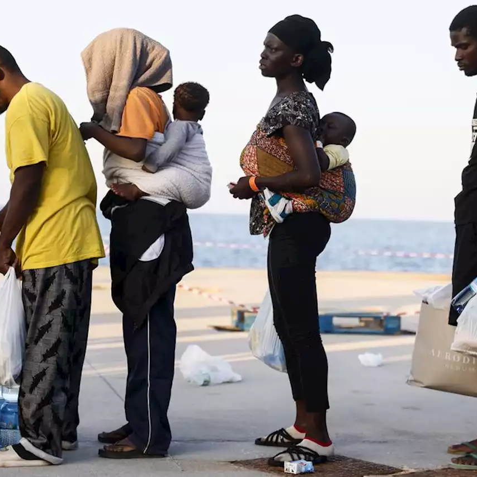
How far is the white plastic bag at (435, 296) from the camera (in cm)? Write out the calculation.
Edges: (414, 293), (451, 293)
Actual size ≈ 18.1 cm
Apparent size = 451 − 414 = 37 px
Focal length ≈ 1030 px
Distance from the camera = focal length × actual size / apparent size = 1030 × 18.1 / 37 = 503.9 cm
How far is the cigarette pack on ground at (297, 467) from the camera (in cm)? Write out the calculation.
Edges: (283, 469), (313, 466)
Actual size ≈ 12.6 cm
Apparent size = √((313 − 283)² + (469 − 466)²) = 30 px
Distance from the camera = focal length × actual size / apparent size = 1030 × 12.6 / 30 = 432.6 cm
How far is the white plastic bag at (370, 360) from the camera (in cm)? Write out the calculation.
Edges: (358, 358), (383, 361)
Actual size ≈ 19.4 cm
Apparent size = √((383 − 358)² + (361 − 358)²) = 25 px
Distance from the camera = focal length × actual size / apparent size = 1030 × 19.4 / 25 = 799.3 cm
